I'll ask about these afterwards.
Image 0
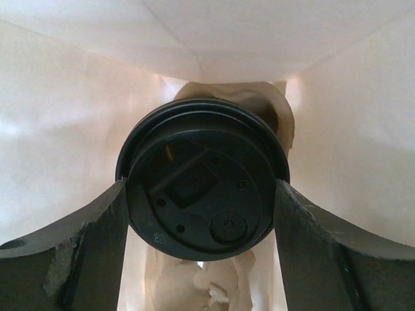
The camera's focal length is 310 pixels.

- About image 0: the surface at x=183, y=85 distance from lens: 26.4 centimetres.
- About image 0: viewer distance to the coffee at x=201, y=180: 14.7 centimetres.
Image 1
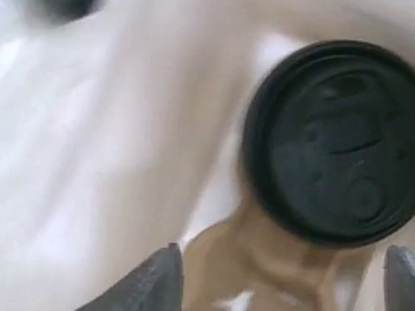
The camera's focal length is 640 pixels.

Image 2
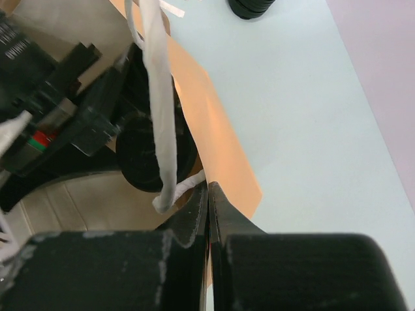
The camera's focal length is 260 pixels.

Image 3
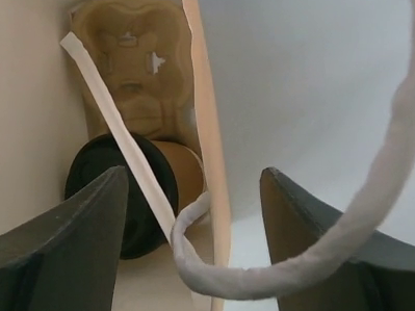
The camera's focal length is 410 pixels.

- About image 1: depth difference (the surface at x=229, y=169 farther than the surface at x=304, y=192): 7.9 centimetres.
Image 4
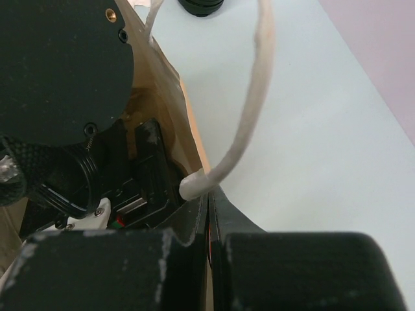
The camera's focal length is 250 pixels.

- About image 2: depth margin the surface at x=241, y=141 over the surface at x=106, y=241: 44.5 centimetres.
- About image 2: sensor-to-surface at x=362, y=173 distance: 57.3 centimetres.
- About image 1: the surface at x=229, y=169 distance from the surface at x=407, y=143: 12.3 centimetres.
